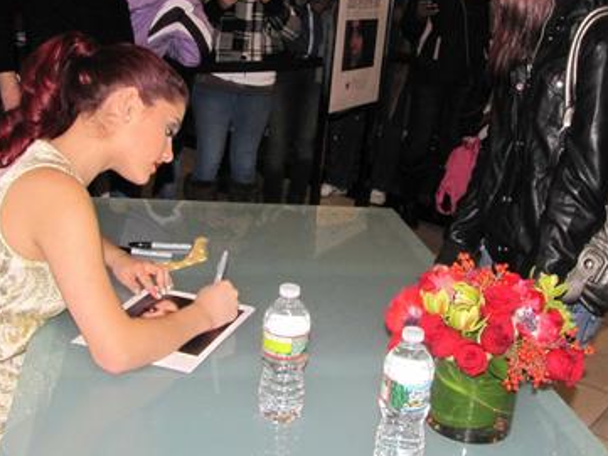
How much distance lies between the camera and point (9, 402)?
58.0 inches

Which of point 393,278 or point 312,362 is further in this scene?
point 393,278

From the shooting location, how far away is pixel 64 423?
3.97 ft

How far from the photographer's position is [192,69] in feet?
10.6

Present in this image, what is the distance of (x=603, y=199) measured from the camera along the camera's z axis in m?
1.63

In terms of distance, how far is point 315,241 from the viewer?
82.3 inches

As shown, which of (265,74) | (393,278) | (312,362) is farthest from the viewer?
(265,74)

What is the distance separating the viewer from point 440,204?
12.5 ft

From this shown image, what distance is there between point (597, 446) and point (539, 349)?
258mm

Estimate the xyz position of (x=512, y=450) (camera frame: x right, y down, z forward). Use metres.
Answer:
(0.31, 0.33, 1.26)

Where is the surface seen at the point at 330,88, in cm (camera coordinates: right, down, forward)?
(12, -60, 353)

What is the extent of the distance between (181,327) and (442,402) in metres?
0.46

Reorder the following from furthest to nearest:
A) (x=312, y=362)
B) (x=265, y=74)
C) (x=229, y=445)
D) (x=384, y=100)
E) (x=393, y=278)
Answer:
1. (x=384, y=100)
2. (x=265, y=74)
3. (x=393, y=278)
4. (x=312, y=362)
5. (x=229, y=445)

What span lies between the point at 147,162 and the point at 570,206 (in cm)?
82

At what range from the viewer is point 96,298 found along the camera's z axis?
1.32 m

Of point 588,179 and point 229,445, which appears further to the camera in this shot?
point 588,179

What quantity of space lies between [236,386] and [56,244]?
0.37 metres

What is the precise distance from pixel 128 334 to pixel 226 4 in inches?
89.6

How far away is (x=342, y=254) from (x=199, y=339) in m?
0.61

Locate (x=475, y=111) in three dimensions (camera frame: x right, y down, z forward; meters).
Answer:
(0.94, -0.64, 4.53)

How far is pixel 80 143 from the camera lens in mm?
1535

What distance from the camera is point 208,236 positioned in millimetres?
2036

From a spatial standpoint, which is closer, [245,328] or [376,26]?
[245,328]
